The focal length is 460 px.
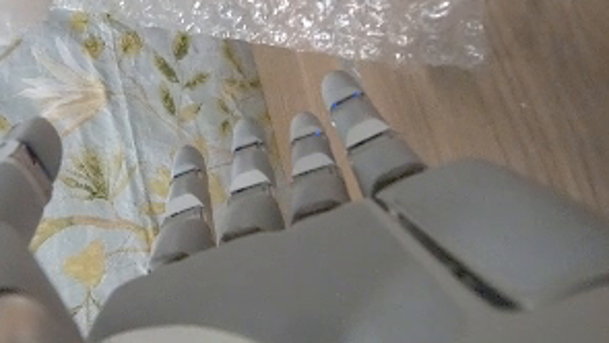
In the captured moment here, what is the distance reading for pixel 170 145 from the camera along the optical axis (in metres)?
0.492

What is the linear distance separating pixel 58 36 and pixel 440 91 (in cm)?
43.6

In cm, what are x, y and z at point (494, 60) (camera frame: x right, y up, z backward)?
(6.7, 3.9, -19.4)

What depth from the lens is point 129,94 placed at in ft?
1.598

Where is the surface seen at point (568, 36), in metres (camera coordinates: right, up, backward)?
(0.076, 0.039, -0.162)

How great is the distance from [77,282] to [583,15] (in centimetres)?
42.7

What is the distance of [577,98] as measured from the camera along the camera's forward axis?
6.58 inches

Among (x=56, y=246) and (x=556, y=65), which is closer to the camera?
(x=556, y=65)

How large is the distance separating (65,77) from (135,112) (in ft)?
0.295

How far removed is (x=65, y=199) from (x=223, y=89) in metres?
0.215

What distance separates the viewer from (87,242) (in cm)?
43.5

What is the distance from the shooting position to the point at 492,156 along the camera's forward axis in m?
0.213

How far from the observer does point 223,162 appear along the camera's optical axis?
0.515 m

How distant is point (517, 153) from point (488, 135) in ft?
0.049

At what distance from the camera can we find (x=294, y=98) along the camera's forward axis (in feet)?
1.482

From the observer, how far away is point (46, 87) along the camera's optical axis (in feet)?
1.498

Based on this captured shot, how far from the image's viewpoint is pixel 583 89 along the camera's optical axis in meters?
0.164

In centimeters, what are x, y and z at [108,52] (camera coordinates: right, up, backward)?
(-22.7, 12.7, -49.1)

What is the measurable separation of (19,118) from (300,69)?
1.000 feet
